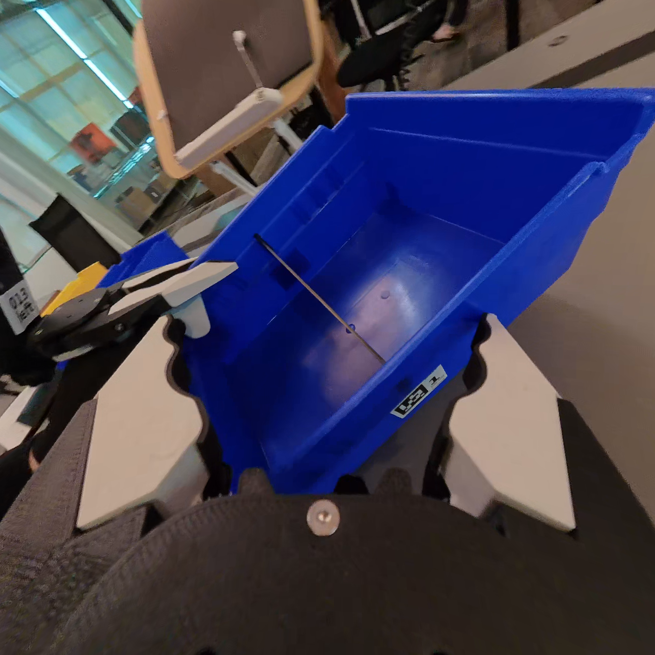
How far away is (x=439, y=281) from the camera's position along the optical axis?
0.222 metres

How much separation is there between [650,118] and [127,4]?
690.7cm

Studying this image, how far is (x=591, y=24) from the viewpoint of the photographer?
0.363m

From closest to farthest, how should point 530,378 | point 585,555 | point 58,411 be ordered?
point 585,555 → point 530,378 → point 58,411

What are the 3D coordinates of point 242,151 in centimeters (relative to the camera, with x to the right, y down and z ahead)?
(-103.6, -212.8, 333.2)

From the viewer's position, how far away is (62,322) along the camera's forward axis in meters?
0.206

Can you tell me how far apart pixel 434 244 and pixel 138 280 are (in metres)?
0.269

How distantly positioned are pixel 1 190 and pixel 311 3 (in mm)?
5891

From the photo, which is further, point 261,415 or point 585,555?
point 261,415

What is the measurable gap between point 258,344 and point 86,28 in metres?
7.000

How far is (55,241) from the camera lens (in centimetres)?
155.8

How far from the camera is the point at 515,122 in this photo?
145 mm

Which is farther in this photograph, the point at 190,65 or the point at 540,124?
the point at 190,65

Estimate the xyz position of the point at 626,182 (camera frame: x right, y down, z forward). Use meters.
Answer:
(0.245, -0.119, 0.225)

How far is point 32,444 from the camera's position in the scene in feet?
0.731

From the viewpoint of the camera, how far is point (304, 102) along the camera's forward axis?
3799 mm

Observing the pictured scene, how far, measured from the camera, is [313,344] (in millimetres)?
262
